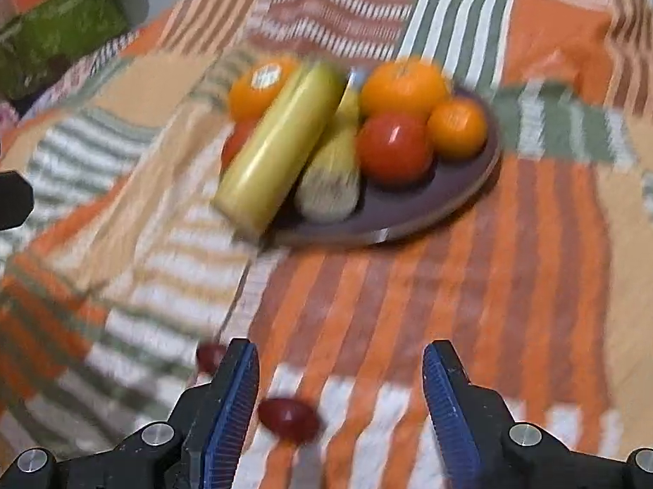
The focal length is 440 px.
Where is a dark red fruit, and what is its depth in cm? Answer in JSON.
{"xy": [285, 417], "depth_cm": 16.3}
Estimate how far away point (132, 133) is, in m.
0.38
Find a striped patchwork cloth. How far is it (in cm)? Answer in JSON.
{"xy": [625, 283], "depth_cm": 18.7}
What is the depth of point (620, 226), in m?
0.21
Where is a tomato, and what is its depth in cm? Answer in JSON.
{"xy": [394, 150], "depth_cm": 24.1}
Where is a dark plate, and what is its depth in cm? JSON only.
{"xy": [387, 214], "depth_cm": 24.4}
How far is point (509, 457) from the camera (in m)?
0.07
